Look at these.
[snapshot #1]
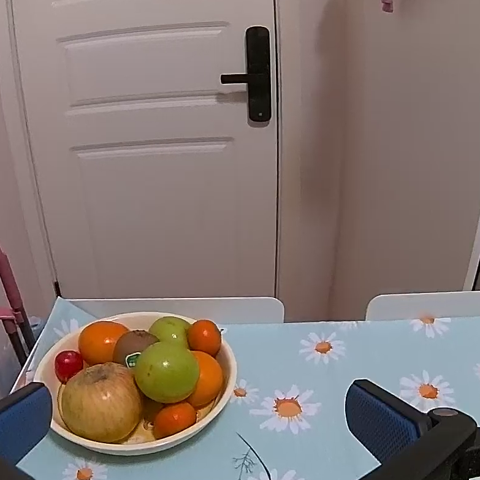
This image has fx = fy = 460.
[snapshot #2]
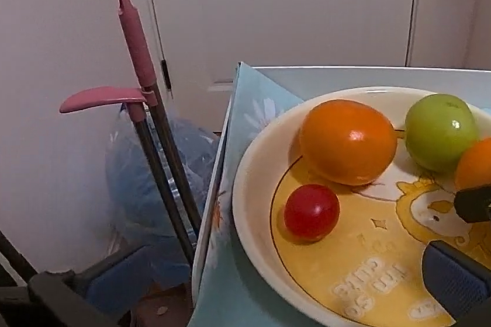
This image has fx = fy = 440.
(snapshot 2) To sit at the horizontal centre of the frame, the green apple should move left.
